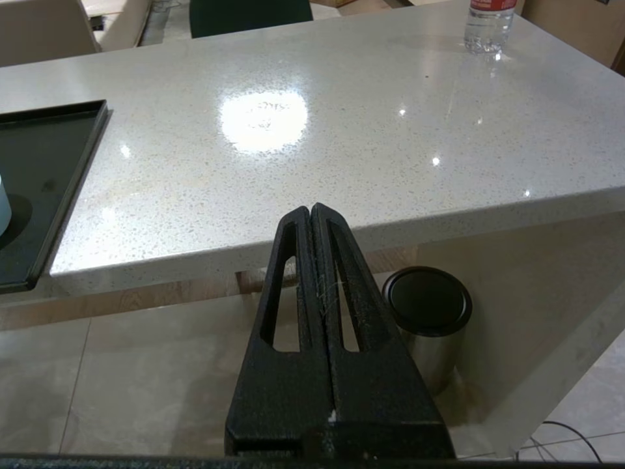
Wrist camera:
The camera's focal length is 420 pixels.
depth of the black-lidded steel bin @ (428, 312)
1030 mm

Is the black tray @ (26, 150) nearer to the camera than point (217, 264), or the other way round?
point (217, 264)

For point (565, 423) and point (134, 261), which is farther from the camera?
point (565, 423)

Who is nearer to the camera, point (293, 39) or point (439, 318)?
point (293, 39)

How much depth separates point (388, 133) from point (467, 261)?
491 mm

